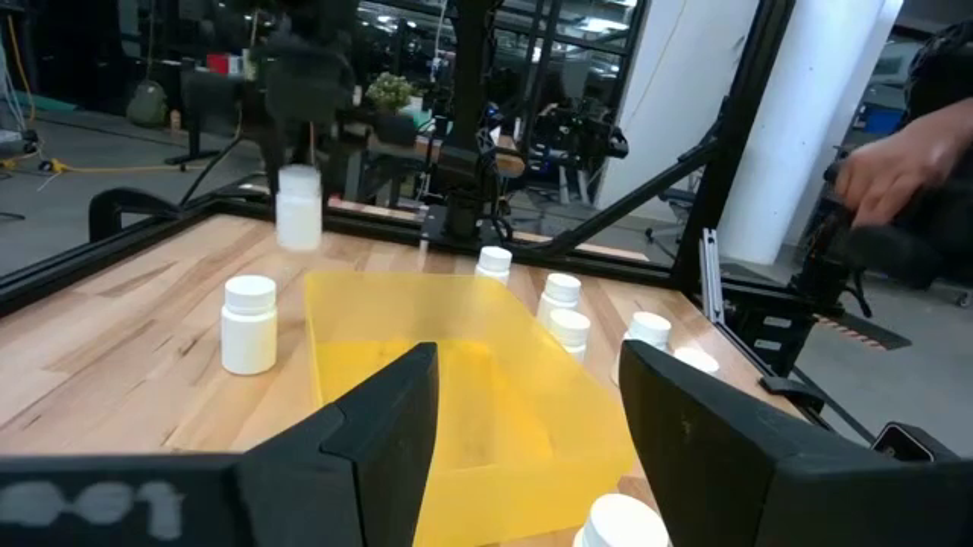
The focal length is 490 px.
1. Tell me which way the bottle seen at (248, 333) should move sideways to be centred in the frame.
right
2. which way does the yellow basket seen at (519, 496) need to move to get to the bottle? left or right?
left
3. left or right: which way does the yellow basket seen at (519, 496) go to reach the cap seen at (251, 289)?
left
